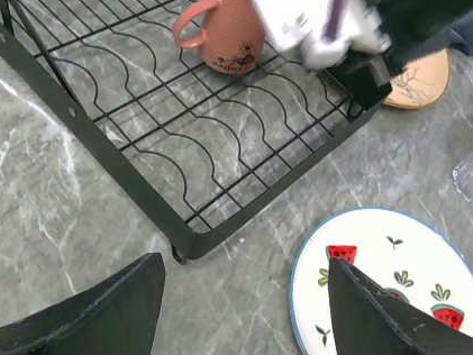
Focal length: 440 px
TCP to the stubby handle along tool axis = 32.5 cm
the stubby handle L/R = Left
